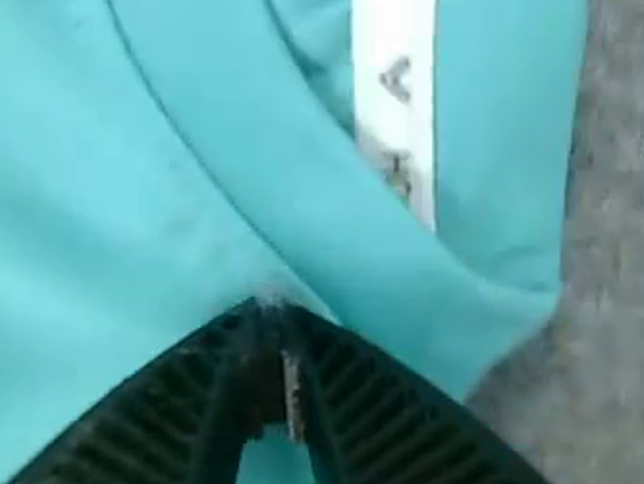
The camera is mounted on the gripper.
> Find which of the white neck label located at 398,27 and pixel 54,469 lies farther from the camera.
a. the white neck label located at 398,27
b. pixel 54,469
a
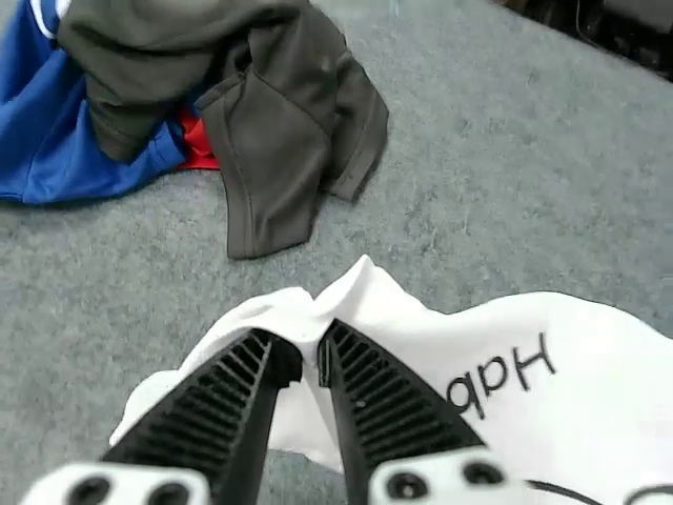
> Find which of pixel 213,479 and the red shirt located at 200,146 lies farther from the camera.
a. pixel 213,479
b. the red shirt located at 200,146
b
